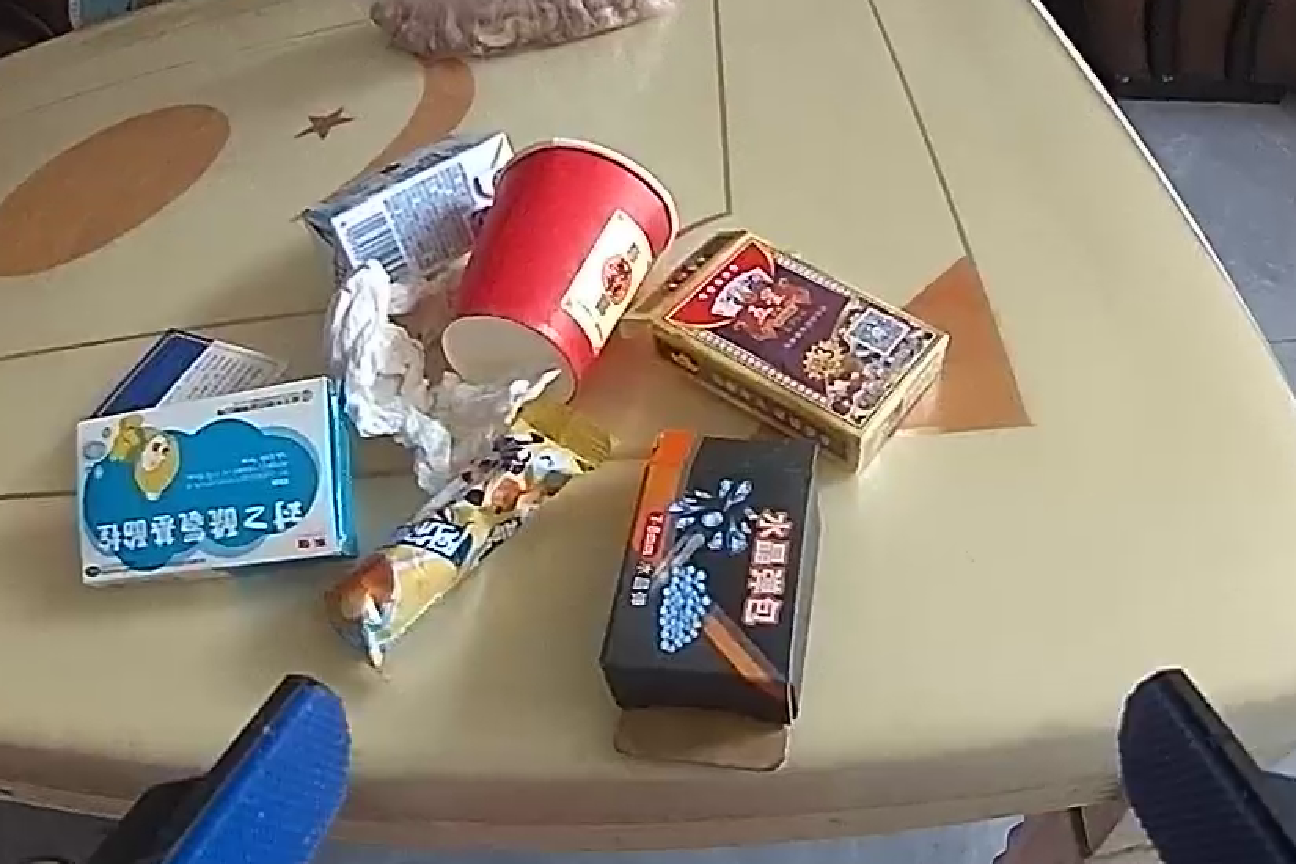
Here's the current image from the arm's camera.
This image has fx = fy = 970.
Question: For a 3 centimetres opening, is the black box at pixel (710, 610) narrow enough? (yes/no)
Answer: No

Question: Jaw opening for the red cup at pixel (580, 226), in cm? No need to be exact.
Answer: 6

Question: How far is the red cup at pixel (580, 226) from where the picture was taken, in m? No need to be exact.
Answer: 0.34

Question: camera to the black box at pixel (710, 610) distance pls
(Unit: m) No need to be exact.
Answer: 0.25

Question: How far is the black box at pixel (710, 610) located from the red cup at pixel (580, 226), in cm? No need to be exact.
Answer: 15

